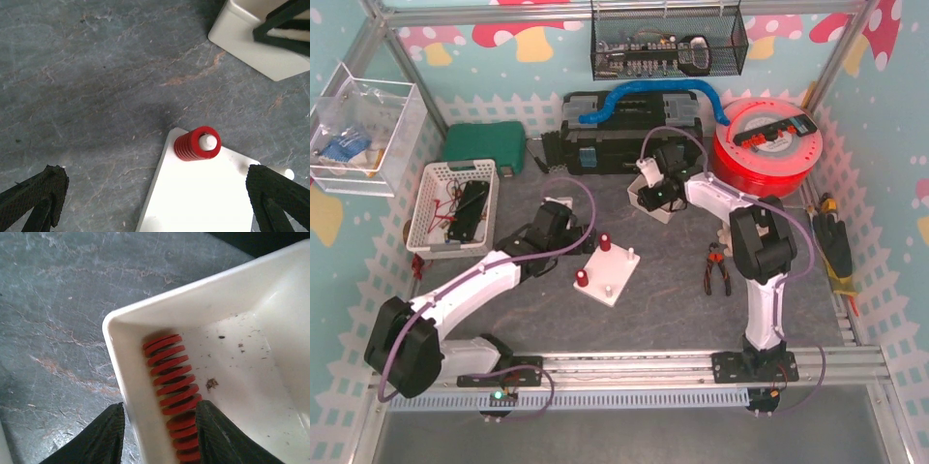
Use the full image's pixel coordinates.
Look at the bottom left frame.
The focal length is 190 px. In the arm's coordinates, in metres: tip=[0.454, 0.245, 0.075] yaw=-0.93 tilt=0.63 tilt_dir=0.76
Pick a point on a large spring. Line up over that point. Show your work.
Large spring: at (172, 377)
Going straight down, the gripper lands at: (160, 403)
Gap right in the picture: about 0.008 m
Gap up in the picture: about 0.018 m
Picture right, in the arm's axes = (cos(yaw), sin(yaw)) = (cos(-0.93), sin(-0.93)) = (0.598, -0.802)
Picture up, in the arm's axes = (-sin(yaw), cos(yaw)) = (0.802, 0.598)
Move = gap right * picture right + gap up * picture up = 0.008 * (0.598, -0.802) + 0.018 * (0.802, 0.598) = (0.019, 0.004) m
Goal = tip + move = (0.454, 0.245) + (0.019, 0.004) = (0.473, 0.249) m
Length of the move = sqrt(0.019^2 + 0.004^2) = 0.019 m
Lined up before the move (within 0.02 m)? 0.019 < 0.02, so yes
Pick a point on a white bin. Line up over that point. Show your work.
White bin: at (193, 304)
Going straight down, the gripper lands at: (160, 403)
Gap right in the picture: about 0.021 m
Gap up in the picture: about 0.058 m
Picture right, in the arm's axes = (cos(yaw), sin(yaw)) = (cos(-0.93), sin(-0.93)) = (0.598, -0.802)
Picture up, in the arm's axes = (-sin(yaw), cos(yaw)) = (0.802, 0.598)
Move = gap right * picture right + gap up * picture up = 0.021 * (0.598, -0.802) + 0.058 * (0.802, 0.598) = (0.059, 0.018) m
Goal = tip + move = (0.454, 0.245) + (0.059, 0.018) = (0.513, 0.263) m
Length of the move = sqrt(0.059^2 + 0.018^2) = 0.062 m
Lined up before the move (within 0.02 m)? 0.062 >= 0.02, so no
